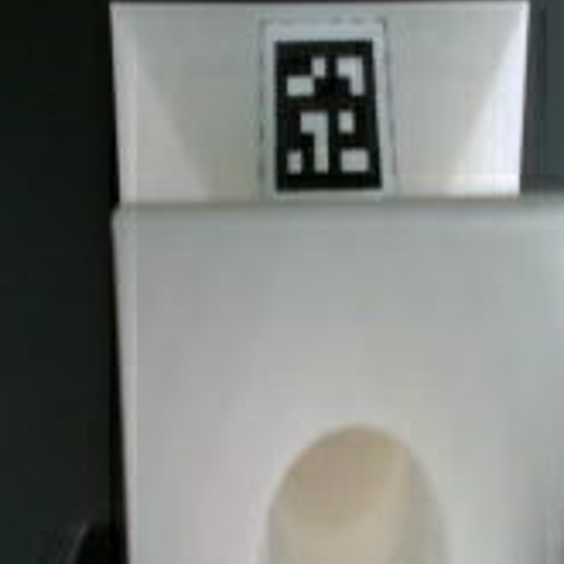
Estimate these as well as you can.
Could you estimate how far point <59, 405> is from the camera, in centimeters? 13.5 centimeters
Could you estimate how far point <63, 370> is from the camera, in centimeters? 13.4 centimeters
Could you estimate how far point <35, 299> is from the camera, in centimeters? 13.2 centimeters
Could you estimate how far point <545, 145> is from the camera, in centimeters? 12.7 centimeters
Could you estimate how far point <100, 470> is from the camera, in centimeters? 13.7 centimeters
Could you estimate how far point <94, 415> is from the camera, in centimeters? 13.6 centimeters
